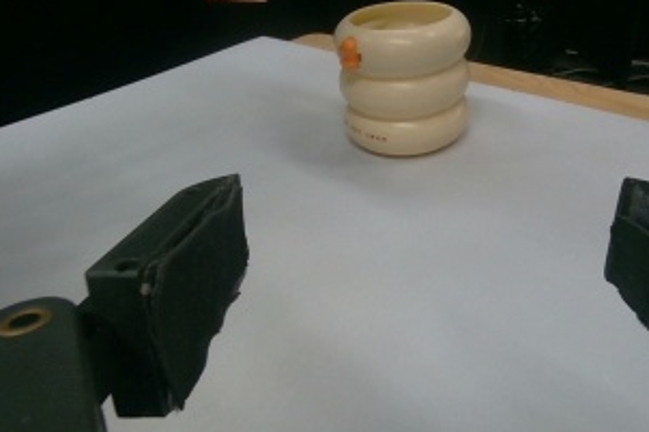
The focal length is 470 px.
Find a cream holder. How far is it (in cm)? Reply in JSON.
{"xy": [405, 37], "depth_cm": 31.7}
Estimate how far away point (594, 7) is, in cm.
173.4
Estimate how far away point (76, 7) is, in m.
0.79
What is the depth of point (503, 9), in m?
1.61
